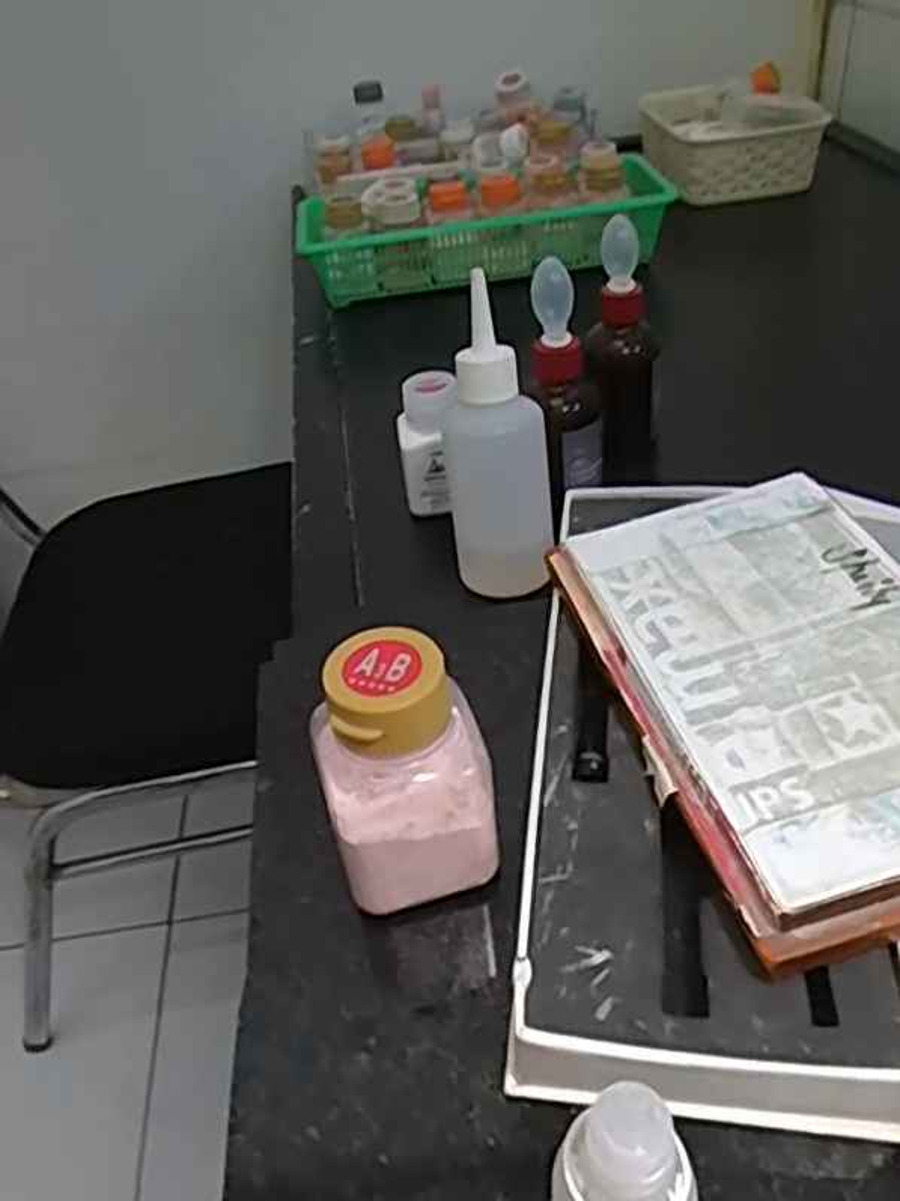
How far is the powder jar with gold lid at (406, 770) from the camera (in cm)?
24.3
